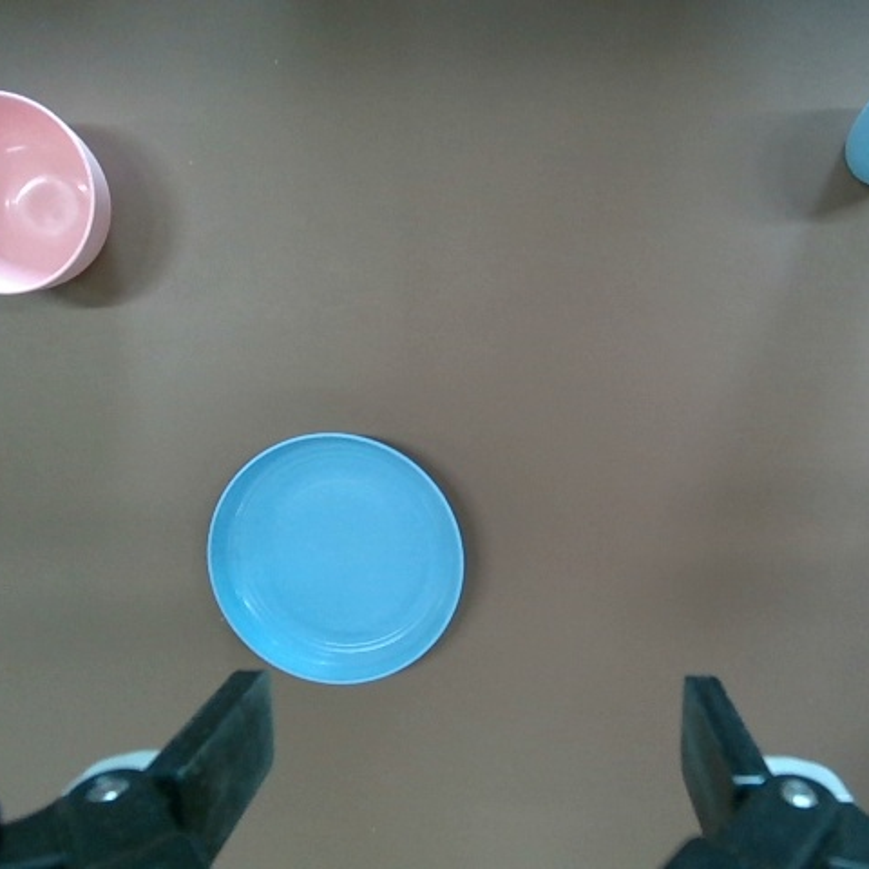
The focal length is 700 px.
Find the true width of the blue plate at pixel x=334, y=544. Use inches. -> 7.8in, roughly.
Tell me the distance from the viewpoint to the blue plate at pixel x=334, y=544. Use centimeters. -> Depth: 55.7cm.
